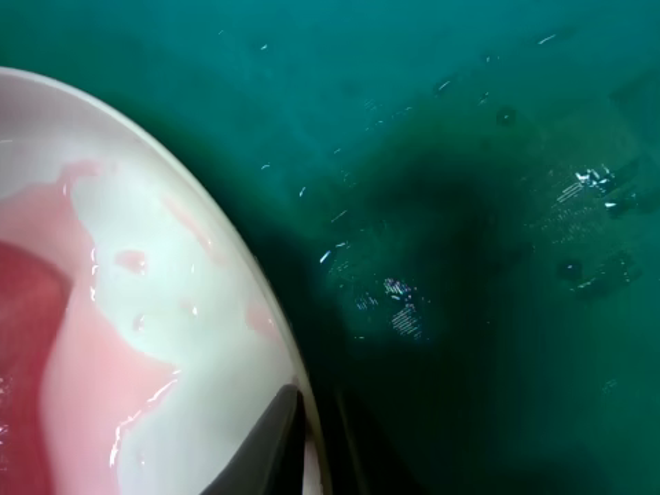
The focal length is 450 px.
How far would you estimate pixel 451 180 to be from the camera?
0.091 metres

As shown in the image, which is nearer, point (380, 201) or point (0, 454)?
point (380, 201)

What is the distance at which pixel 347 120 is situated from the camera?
0.314 feet

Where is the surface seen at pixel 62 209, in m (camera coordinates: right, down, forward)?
(-0.069, -0.010, 0.112)

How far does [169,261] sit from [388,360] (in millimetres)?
55

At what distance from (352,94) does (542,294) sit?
5.6 cm

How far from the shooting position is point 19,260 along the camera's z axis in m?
0.115

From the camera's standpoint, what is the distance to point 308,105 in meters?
0.098

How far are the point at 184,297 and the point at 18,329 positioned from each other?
0.165ft

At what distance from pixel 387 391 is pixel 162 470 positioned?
0.058m

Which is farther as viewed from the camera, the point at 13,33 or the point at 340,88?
the point at 13,33

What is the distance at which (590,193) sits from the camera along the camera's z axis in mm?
84

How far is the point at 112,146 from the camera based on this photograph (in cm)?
10.8

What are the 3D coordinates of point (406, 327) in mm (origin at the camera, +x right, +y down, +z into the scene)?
(16, 17, 94)

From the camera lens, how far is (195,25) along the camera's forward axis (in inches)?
4.08

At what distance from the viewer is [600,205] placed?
0.276 feet

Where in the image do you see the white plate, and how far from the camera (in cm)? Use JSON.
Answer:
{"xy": [157, 206], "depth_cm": 10.6}

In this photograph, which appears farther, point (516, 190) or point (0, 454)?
point (0, 454)
